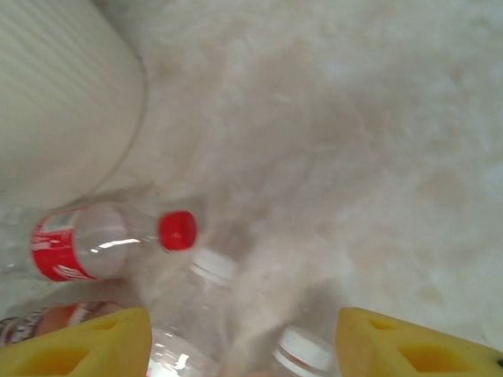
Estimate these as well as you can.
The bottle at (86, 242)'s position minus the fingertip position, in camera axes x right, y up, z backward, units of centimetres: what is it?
-11.8, -0.1, -16.7
